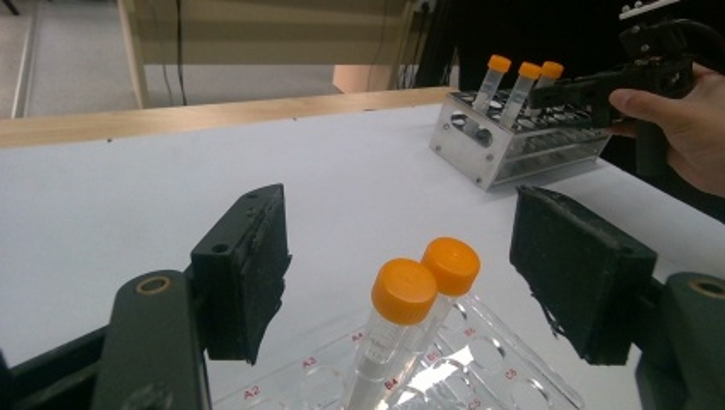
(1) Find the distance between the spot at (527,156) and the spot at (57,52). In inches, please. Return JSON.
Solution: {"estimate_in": 104.7}
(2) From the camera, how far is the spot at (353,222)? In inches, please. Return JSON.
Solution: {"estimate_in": 13.1}
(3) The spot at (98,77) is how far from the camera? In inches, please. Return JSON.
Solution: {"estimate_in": 75.7}
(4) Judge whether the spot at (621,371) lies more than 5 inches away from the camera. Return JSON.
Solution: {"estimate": true}
